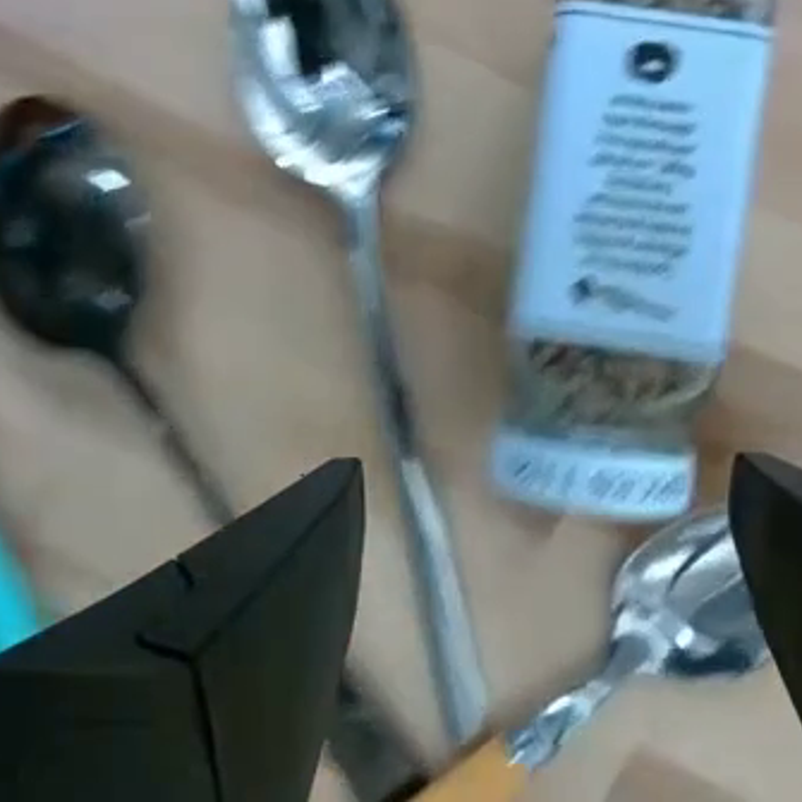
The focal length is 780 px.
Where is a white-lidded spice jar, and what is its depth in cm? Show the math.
Location: (664, 25)
Opposite edges: (528, 223), (739, 255)
Size in pixels = √((739 - 528)² + (255 - 223)²) = 213 px
Actual size ≈ 4.1 cm
Distance = focal length × actual size / size in pixels = 780 × 4.1 / 213 = 15.0 cm
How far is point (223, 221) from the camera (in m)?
0.19
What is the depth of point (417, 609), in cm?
19.6
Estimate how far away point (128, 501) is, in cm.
19.7
